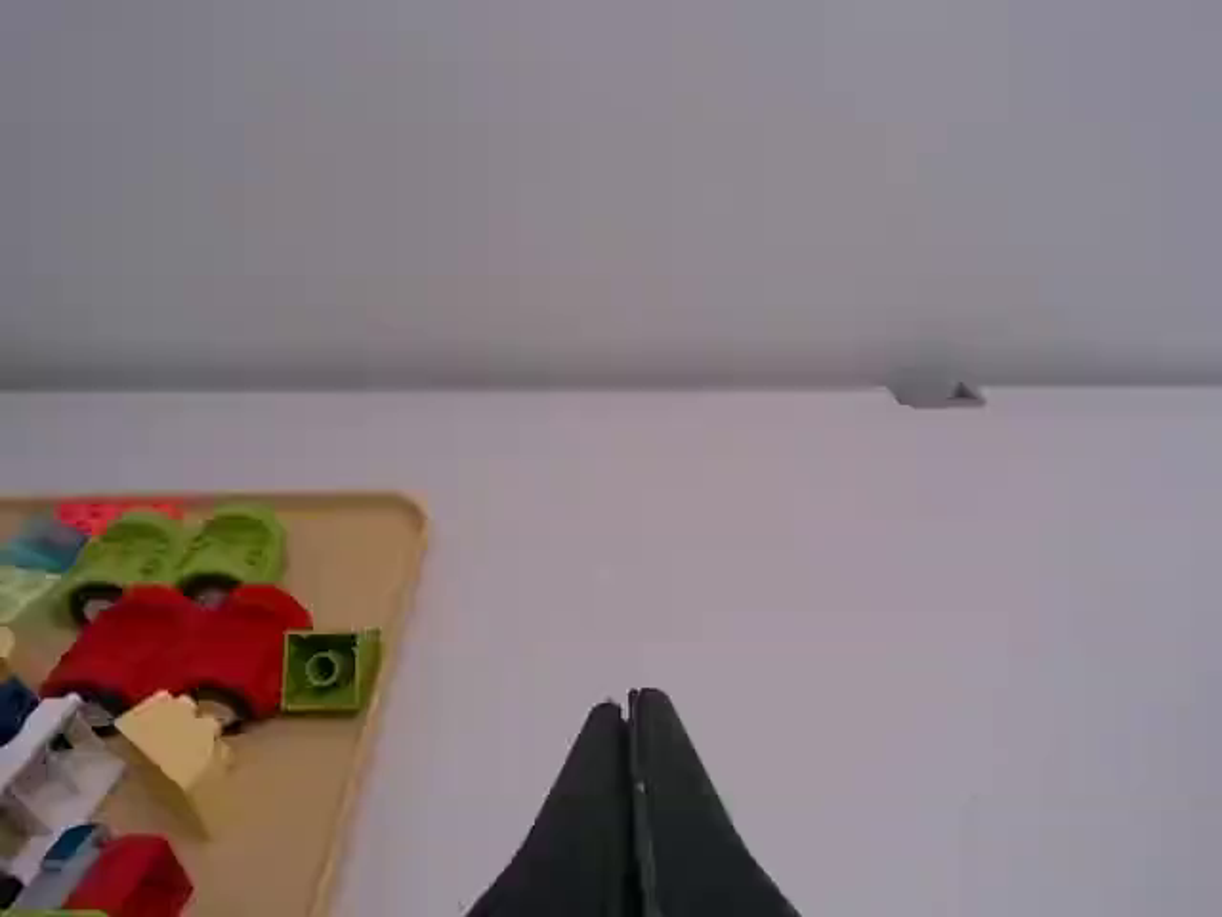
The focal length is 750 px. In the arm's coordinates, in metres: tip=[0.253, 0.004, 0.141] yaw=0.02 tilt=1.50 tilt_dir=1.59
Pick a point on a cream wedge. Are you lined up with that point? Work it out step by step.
Cream wedge: at (176, 755)
Where the gripper would land, going straight down: below the image
Gap right in the image ≈ -0.161 m
Gap up in the image ≈ 0.110 m
Image right, in the arm's axes = (cos(yaw), sin(yaw)) = (cos(0.02), sin(0.02)) = (1.000, 0.020)
Image up, in the arm's axes = (-sin(yaw), cos(yaw)) = (-0.020, 1.000)
Move = gap right * image right + gap up * image up = -0.161 * (1.000, 0.020) + 0.110 * (-0.020, 1.000) = (-0.163, 0.107) m
New position = tip + move = (0.253, 0.004) + (-0.163, 0.107) = (0.090, 0.111) m
Length of the move = sqrt((-0.163)^2 + 0.107^2) = 0.195 m
Lined up (within 0.02 m)? 0.195 >= 0.02, so no
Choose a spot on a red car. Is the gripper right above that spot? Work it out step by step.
Red car: at (249, 646)
Where the gripper would land, going straight down: below the image
Gap right in the image ≈ -0.160 m
Gap up in the image ≈ 0.165 m
Image right, in the arm's axes = (cos(yaw), sin(yaw)) = (cos(0.02), sin(0.02)) = (1.000, 0.020)
Image up, in the arm's axes = (-sin(yaw), cos(yaw)) = (-0.020, 1.000)
Move = gap right * image right + gap up * image up = -0.160 * (1.000, 0.020) + 0.165 * (-0.020, 1.000) = (-0.163, 0.162) m
New position = tip + move = (0.253, 0.004) + (-0.163, 0.162) = (0.090, 0.166) m
Length of the move = sqrt((-0.163)^2 + 0.162^2) = 0.230 m
Lined up (within 0.02 m)? 0.230 >= 0.02, so no
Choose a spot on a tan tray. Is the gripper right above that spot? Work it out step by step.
Tan tray: at (363, 545)
Where the gripper would land, going straight down: below the image
Gap right in the image ≈ -0.145 m
Gap up in the image ≈ 0.264 m
Image right, in the arm's axes = (cos(yaw), sin(yaw)) = (cos(0.02), sin(0.02)) = (1.000, 0.020)
Image up, in the arm's axes = (-sin(yaw), cos(yaw)) = (-0.020, 1.000)
Move = gap right * image right + gap up * image up = -0.145 * (1.000, 0.020) + 0.264 * (-0.020, 1.000) = (-0.150, 0.261) m
New position = tip + move = (0.253, 0.004) + (-0.150, 0.261) = (0.103, 0.265) m
Length of the move = sqrt((-0.150)^2 + 0.261^2) = 0.301 m
Lined up (within 0.02 m)? 0.301 >= 0.02, so no
